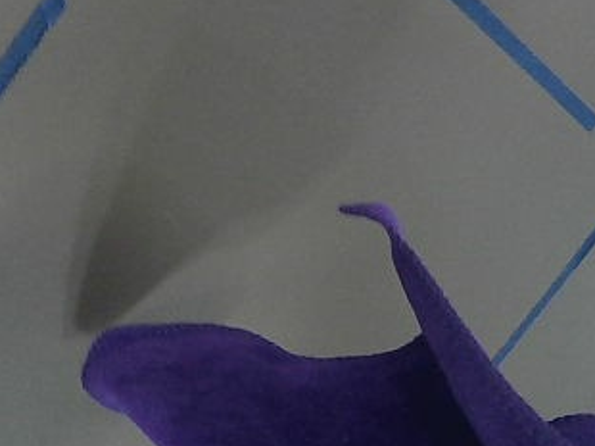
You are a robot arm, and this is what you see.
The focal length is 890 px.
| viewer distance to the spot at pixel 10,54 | 33.1 centimetres. |
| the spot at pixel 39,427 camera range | 43.0 centimetres. |
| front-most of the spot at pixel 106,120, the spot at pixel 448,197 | The spot at pixel 106,120. |
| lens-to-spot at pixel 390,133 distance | 45.5 centimetres. |
